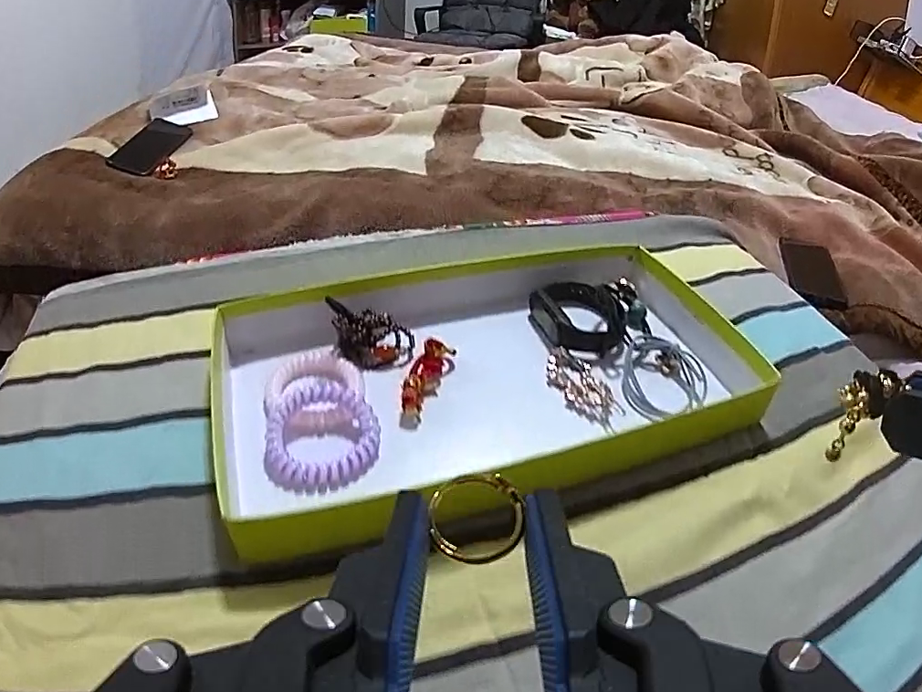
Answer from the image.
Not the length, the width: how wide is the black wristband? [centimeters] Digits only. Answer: 5.7
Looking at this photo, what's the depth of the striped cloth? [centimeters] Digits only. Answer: 19.8
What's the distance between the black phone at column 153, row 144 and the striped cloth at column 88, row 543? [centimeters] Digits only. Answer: 72.6
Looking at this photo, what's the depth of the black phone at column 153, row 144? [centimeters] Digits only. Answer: 70.8
